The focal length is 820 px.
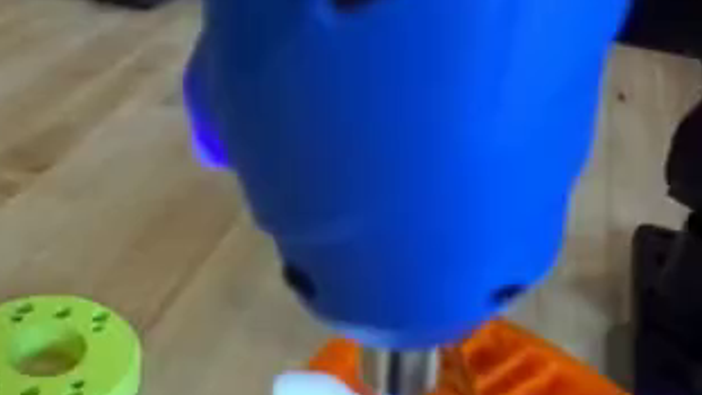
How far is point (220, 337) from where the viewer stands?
430mm

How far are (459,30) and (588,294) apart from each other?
0.453 m

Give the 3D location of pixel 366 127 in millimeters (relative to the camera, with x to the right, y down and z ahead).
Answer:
(2, -8, 104)

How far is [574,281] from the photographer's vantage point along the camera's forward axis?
0.535m

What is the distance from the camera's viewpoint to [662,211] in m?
0.636

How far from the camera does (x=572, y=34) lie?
0.106m

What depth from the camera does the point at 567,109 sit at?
112 millimetres

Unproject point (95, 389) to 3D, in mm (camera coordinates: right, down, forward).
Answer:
(-114, 86, 352)

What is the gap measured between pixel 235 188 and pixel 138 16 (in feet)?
1.132

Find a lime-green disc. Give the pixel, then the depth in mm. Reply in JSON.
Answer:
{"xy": [48, 369], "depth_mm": 379}

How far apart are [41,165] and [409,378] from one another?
0.493 meters

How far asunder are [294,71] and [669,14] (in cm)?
207.9

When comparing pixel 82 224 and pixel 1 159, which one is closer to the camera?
pixel 82 224

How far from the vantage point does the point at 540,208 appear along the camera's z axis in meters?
0.118

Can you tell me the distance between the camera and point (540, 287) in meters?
0.524

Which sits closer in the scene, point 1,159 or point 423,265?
point 423,265

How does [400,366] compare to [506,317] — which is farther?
[506,317]

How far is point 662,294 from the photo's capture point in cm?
48.2
